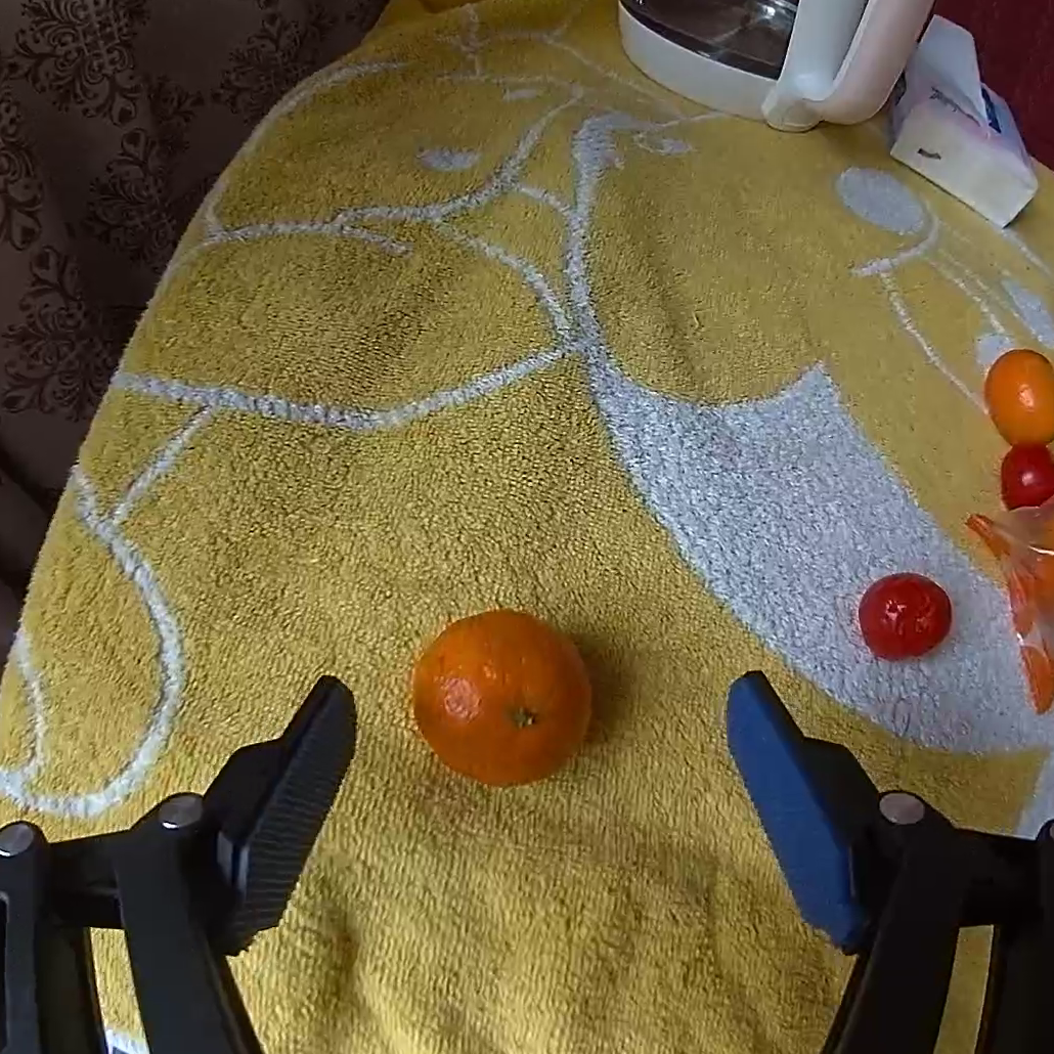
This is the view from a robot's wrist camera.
**Let's figure out how wide the orange is. Tell me briefly.**
I'd say 3.9 centimetres.

